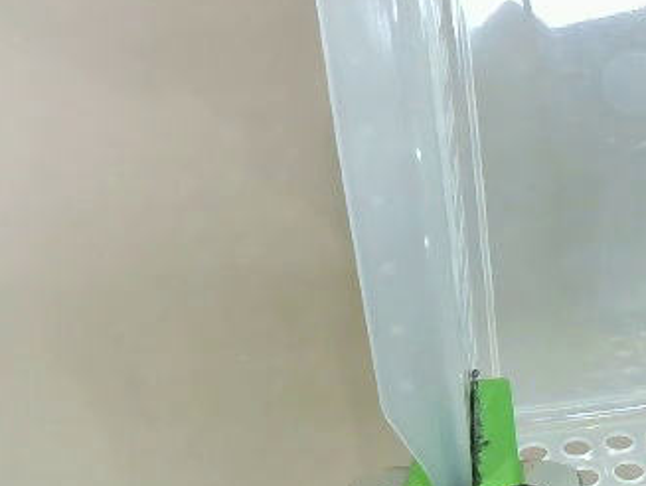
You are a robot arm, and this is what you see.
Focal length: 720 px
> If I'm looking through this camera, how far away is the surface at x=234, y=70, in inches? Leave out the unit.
8
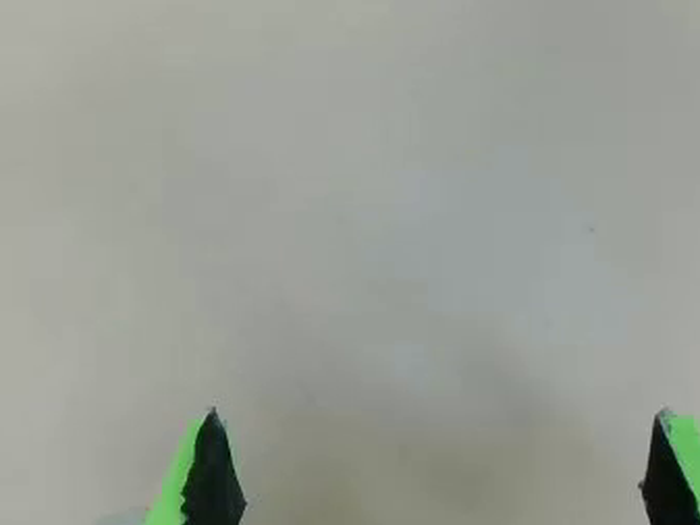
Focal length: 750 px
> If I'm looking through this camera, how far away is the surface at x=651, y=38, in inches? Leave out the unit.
11
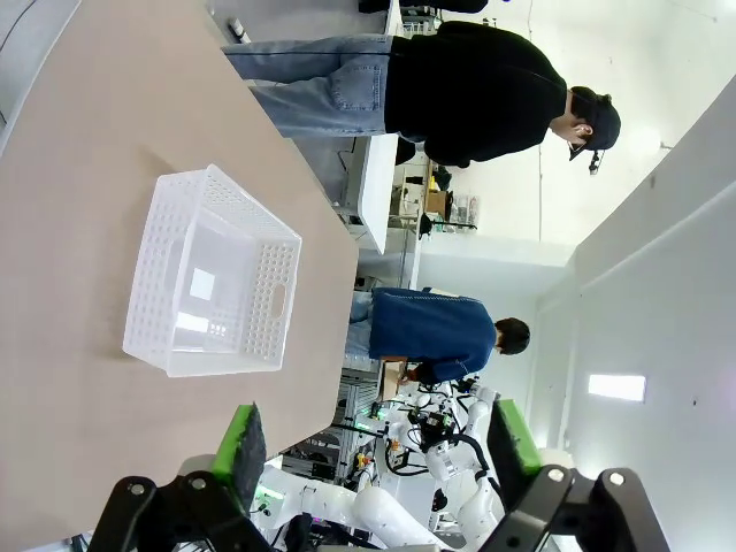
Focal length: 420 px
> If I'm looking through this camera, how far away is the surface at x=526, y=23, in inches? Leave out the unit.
134
